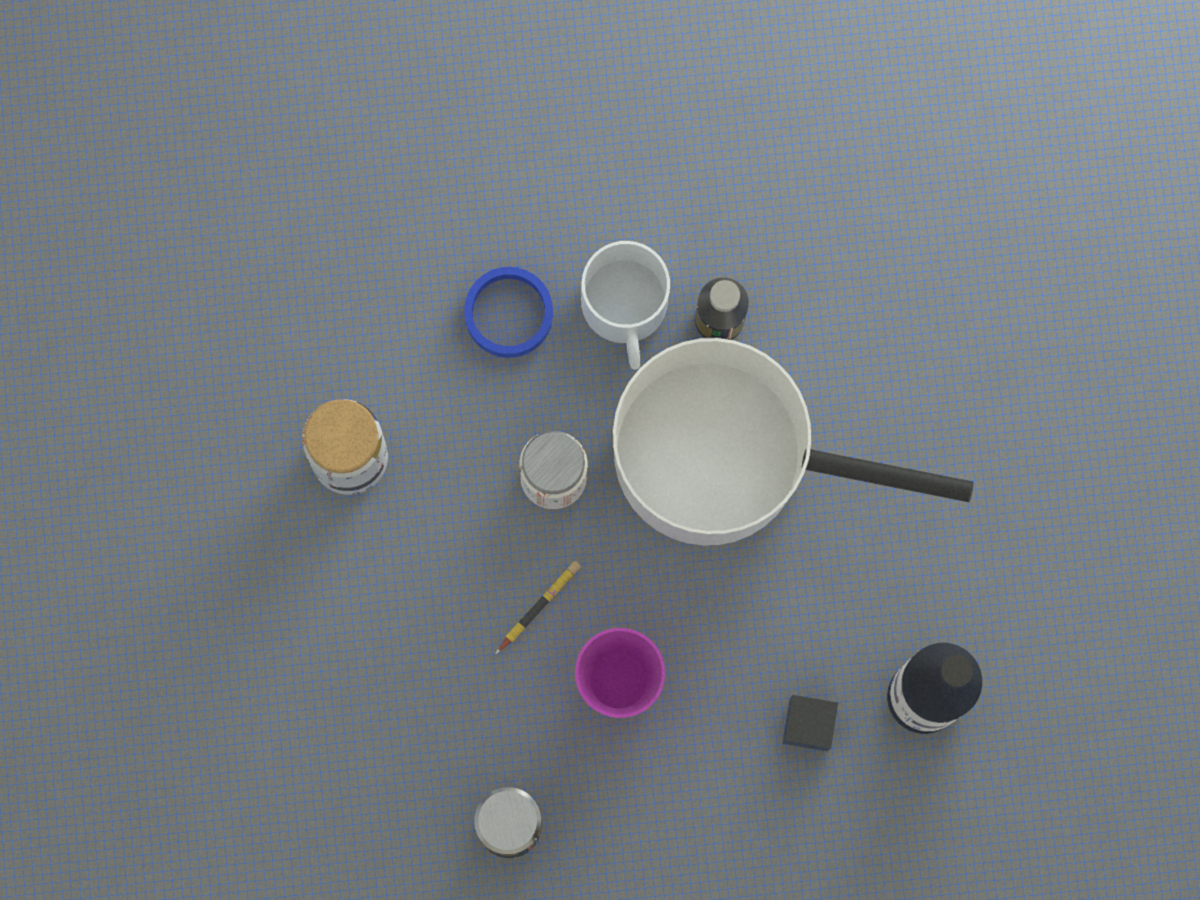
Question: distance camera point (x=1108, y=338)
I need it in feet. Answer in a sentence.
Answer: I'd say 11.8ft.

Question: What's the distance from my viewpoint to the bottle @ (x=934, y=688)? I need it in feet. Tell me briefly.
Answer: Depth: 10.9ft.

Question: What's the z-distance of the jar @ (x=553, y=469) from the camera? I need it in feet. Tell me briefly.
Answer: Depth: 11.4ft.

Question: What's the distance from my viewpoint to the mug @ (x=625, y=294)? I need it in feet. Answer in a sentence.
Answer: It's roughly 11.8ft from the lens.

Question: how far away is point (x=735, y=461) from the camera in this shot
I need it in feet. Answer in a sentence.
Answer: I'd say 11.7ft.

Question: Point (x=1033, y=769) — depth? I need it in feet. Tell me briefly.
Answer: 11.6ft from the camera.

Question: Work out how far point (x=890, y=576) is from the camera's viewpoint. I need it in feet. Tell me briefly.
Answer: 11.7ft from the camera.

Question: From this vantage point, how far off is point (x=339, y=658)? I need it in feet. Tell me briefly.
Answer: About 11.6ft.

